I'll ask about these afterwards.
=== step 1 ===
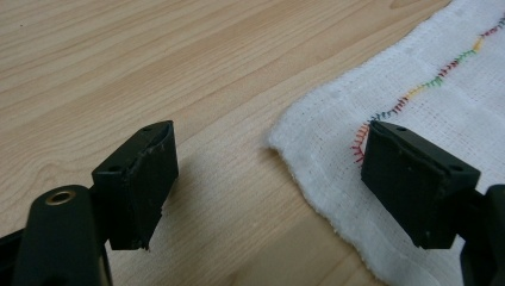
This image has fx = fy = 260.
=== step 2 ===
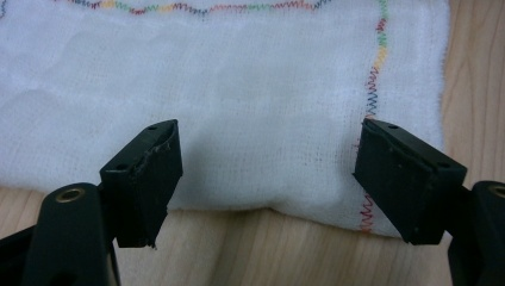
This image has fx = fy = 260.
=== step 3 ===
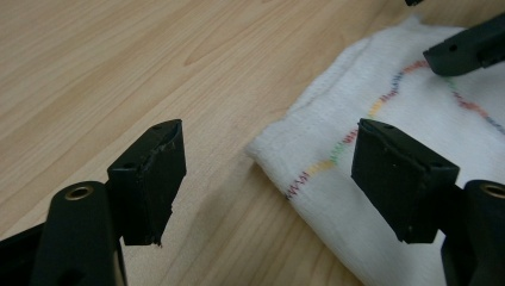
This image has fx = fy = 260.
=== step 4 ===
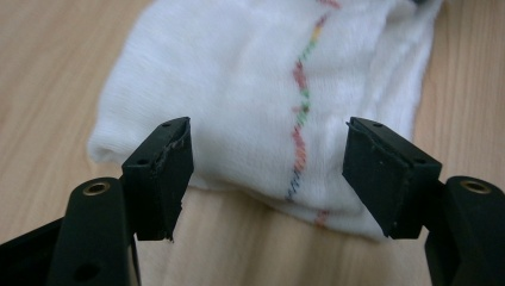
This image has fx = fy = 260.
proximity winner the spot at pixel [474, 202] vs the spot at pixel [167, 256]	the spot at pixel [474, 202]
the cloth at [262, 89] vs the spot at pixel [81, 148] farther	the spot at pixel [81, 148]
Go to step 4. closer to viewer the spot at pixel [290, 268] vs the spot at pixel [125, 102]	the spot at pixel [290, 268]
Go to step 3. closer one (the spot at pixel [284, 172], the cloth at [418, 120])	the spot at pixel [284, 172]
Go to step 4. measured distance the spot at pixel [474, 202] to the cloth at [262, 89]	88 millimeters
